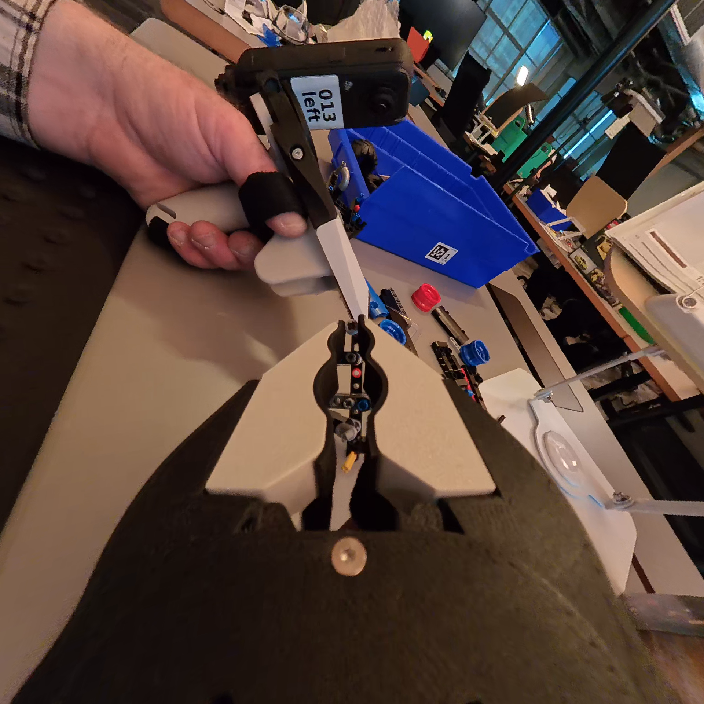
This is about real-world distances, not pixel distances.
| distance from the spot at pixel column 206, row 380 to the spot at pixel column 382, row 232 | 28.5 cm |
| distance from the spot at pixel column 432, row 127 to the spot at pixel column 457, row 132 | 147.2 cm |
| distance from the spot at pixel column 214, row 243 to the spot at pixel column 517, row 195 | 239.6 cm |
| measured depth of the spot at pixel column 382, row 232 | 37.3 cm |
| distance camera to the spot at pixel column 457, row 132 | 218.6 cm |
